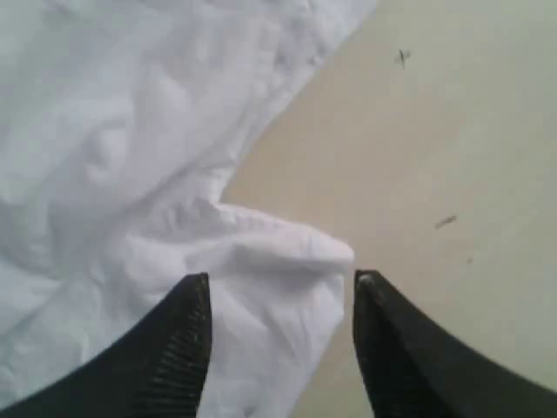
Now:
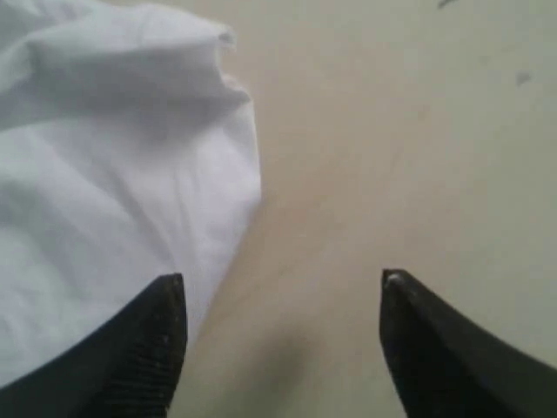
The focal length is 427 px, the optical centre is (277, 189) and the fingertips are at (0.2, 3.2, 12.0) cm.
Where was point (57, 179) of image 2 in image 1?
[229, 311]
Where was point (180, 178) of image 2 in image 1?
[303, 311]
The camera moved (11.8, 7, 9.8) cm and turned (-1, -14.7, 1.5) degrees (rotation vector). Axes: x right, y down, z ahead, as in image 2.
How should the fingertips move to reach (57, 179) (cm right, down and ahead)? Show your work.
In image 1: (229, 311)
Lens distortion: small
With the camera's turn undone = (229, 311) rotated by (1, 14.7, -1.5) degrees = (342, 303)
Shift in x = 342 - 57 = 285 px
Pixels from centre = 342 - 277 = 65 px
Depth = (focal length * move right - pixels from centre * move ahead) / shift = (427 * 11.8 - 65 * 9.8) / 285 = (5038.6 - 637) / 285 = 4401.6 / 285 = 15.4 cm
Right of the camera = (x - centre x) * depth / focal length = (57 - 277) * 15.4 / 427 = -7.9 cm
Down from the camera = (y - centre y) * depth / focal length = (179 - 189) * 15.4 / 427 = -0.4 cm
Offset = (right, down, depth) - fingertips = (-7.9, -0.4, 15.4) - (0.2, 3.2, 12.0) = (-8.1, -3.6, 3.4) cm
Between the fingers? no
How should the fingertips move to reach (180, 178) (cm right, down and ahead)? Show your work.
In image 1: (303, 311)
Lens distortion: small
With the camera's turn undone = (303, 311) rotated by (1, 14.7, -1.5) degrees = (420, 307)
Shift in x = 420 - 180 = 240 px
Pixels from centre = 420 - 277 = 143 px
Depth = (focal length * move right - pixels from centre * move ahead) / shift = (427 * 11.8 - 143 * 9.8) / 240 = (5038.6 - 1401.4) / 240 = 3637.2 / 240 = 15.2 cm
Right of the camera = (x - centre x) * depth / focal length = (180 - 277) * 15.2 / 427 = -3.5 cm
Down from the camera = (y - centre y) * depth / focal length = (178 - 189) * 15.2 / 427 = -0.4 cm
Offset = (right, down, depth) - fingertips = (-3.5, -0.4, 15.2) - (0.2, 3.2, 12.0) = (-3.7, -3.6, 3.2) cm
Between the fingers? no
